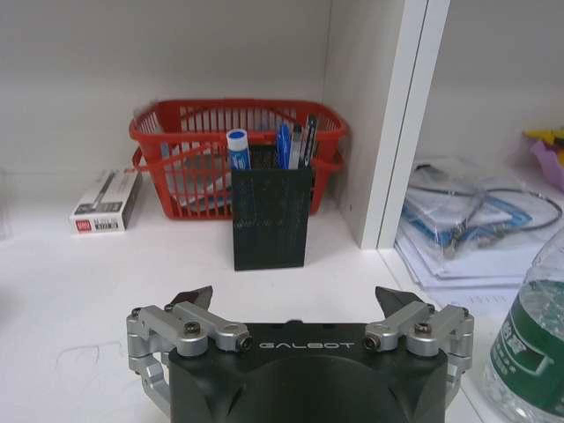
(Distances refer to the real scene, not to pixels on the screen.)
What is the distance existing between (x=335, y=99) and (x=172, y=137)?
232 millimetres

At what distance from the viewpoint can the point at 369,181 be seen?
0.35 meters

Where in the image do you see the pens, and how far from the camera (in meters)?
[283, 145], 0.329 meters

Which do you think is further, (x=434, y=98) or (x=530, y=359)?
(x=434, y=98)

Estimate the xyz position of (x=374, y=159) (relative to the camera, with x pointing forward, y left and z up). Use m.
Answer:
(0.342, -0.096, 0.055)

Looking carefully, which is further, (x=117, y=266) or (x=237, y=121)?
(x=237, y=121)

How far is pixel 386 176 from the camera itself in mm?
345

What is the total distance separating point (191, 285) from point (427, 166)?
37.4cm

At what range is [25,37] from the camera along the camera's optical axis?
17.69 inches

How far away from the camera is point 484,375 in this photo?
0.799ft

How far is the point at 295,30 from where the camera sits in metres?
0.48

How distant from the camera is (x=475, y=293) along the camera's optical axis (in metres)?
0.33

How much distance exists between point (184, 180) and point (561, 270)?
1.108 feet

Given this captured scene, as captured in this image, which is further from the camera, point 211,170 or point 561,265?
point 211,170

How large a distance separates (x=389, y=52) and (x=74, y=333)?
0.36m

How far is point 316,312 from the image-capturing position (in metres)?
0.30

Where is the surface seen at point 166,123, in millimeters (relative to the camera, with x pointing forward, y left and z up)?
(496, 160, 130)

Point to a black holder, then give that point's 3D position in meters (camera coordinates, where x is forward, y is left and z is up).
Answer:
(271, 215), at (0.322, 0.006, -0.001)

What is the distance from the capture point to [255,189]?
0.31m
